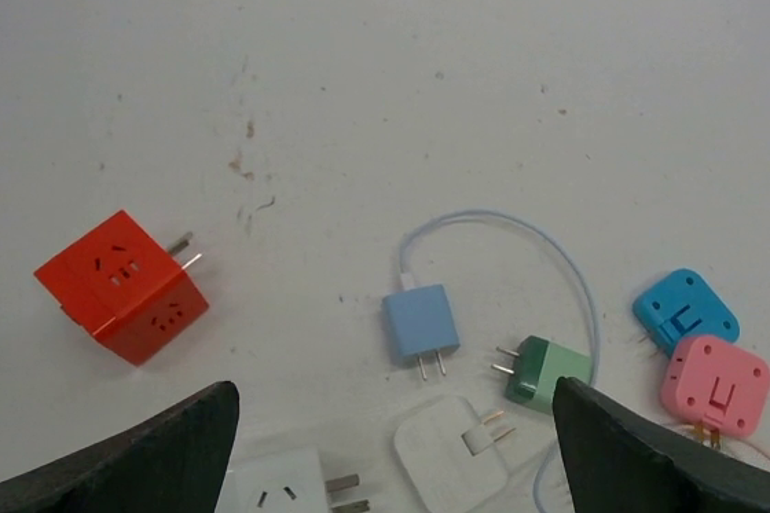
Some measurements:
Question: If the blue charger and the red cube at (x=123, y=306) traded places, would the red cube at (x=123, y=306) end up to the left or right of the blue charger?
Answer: right

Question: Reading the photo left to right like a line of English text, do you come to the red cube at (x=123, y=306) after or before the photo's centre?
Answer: before

